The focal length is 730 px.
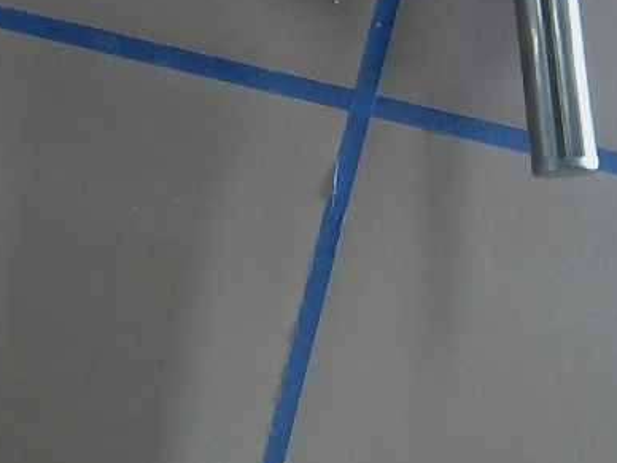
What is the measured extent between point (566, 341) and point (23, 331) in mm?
252

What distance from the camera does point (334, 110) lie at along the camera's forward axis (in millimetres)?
336

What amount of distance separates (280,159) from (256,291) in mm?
62

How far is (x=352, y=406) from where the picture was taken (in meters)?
0.346

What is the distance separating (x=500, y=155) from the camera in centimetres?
34.1

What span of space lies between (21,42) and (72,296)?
12.0 cm

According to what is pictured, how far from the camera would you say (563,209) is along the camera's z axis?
0.344 metres

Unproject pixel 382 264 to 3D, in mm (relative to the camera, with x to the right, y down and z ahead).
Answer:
(34, 15, 342)

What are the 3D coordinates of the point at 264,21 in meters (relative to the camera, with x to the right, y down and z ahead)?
(-0.020, -0.096, 0.332)

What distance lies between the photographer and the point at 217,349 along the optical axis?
34.2 centimetres

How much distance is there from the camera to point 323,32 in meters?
0.333

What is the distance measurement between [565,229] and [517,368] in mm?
67

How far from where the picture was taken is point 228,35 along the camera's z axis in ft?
1.088

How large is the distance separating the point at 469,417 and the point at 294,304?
9.6cm

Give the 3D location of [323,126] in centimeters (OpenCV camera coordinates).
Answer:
(0.7, -4.8, 33.6)

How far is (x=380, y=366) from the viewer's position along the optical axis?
0.345 m

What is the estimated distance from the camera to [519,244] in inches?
13.54

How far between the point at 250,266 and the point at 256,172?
1.71 inches
